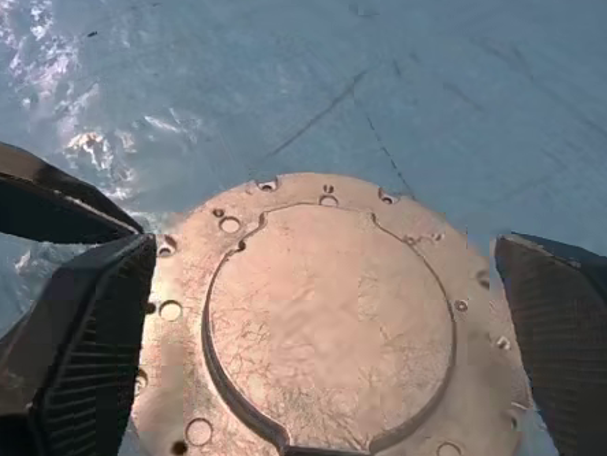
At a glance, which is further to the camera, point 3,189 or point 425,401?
point 3,189

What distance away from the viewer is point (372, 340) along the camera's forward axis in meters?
0.11

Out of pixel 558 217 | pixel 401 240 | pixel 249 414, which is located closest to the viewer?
pixel 249 414

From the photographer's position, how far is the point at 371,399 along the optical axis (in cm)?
10.7

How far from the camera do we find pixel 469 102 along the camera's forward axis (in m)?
0.23

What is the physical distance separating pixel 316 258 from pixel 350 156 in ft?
0.33

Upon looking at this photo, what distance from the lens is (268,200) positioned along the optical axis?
139 millimetres

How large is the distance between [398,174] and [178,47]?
12.1cm

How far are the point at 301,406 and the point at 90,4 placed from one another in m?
0.24

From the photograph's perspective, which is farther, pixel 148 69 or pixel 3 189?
pixel 148 69

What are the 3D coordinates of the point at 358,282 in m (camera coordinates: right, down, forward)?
(0.012, 0.012, 0.121)

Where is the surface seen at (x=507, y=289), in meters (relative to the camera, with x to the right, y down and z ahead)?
(0.037, 0.011, 0.101)

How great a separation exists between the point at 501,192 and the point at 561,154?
0.111 ft

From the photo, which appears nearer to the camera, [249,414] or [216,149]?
[249,414]

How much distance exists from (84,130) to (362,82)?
123 millimetres

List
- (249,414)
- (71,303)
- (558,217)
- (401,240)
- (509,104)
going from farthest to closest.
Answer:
(509,104) → (558,217) → (401,240) → (249,414) → (71,303)

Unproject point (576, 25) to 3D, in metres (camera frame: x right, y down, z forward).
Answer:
(0.132, -0.098, 0.262)

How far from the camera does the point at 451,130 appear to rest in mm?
225

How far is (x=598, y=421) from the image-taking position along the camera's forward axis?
0.08 meters

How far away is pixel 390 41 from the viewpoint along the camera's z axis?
0.25m

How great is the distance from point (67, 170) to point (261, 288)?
12.7cm

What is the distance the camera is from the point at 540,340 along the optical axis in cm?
9.1

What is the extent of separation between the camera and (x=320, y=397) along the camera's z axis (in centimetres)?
10.7
